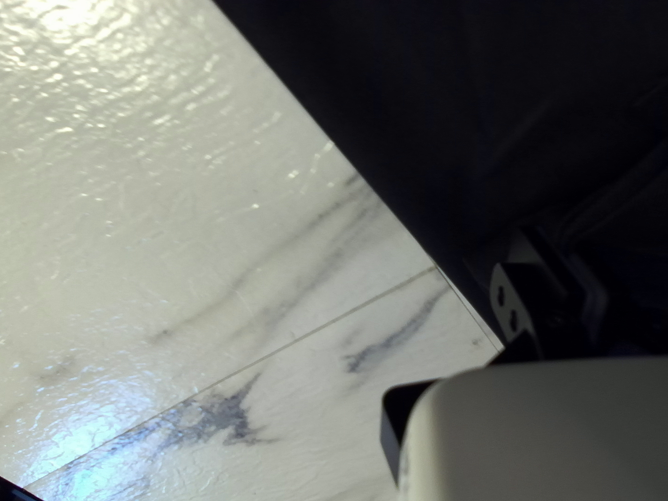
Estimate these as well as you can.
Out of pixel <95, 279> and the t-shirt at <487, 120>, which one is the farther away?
pixel <95, 279>

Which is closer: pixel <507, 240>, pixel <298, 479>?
pixel <507, 240>

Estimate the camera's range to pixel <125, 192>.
20.2 cm

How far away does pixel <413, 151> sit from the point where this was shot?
18.4 cm

